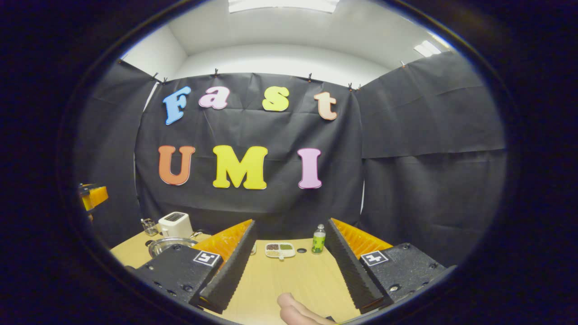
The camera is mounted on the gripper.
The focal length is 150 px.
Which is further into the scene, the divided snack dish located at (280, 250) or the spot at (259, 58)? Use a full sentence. Checking the divided snack dish located at (280, 250) against the spot at (259, 58), the farther from the camera turns out to be the spot at (259, 58).
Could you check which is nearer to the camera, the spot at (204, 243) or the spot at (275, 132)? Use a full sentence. For the spot at (204, 243) versus the spot at (275, 132), closer to the camera is the spot at (204, 243).
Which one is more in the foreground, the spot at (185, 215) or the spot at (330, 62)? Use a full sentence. Out of the spot at (185, 215) and the spot at (330, 62), closest to the camera is the spot at (185, 215).
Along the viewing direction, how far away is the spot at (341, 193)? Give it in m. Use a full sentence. The spot at (341, 193) has a depth from the camera of 1.082 m.
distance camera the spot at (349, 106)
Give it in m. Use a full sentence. From where the picture was taken, the spot at (349, 106) is about 1.147 m away.
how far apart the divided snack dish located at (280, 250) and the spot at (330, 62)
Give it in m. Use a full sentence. As the crow flies, the divided snack dish located at (280, 250) to the spot at (330, 62) is 1.944 m.
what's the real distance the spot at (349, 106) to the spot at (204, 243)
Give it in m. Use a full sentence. The vector from the spot at (349, 106) to the spot at (204, 243) has a length of 1.407 m.
